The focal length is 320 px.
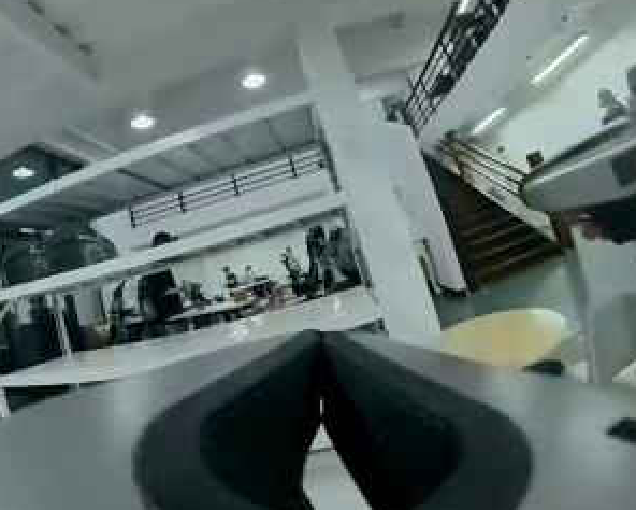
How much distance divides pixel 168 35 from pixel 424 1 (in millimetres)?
1752

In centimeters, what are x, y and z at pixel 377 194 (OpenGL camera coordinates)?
(30.4, 30.1, -162.9)

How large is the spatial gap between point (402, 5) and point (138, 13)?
1713 millimetres

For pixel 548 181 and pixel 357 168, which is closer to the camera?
pixel 548 181

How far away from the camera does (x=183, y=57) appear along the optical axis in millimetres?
1704

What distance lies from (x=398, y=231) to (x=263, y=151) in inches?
32.78

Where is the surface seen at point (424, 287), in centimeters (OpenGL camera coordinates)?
(53.3, -17.3, -163.3)

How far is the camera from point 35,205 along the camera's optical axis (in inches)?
51.59

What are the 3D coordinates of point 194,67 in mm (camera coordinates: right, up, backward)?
(-831, 1209, -1821)

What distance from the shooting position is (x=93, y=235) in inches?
59.35

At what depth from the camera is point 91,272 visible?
48.17 inches

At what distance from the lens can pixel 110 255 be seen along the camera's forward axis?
1623 mm

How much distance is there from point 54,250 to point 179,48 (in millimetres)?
1432

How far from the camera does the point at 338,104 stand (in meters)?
1.633

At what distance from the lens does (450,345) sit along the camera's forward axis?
141.4 cm

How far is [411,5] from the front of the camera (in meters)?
1.685

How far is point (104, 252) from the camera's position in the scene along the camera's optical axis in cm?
158.6

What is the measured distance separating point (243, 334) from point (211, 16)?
6.326 ft

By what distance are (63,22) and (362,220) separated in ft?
6.920
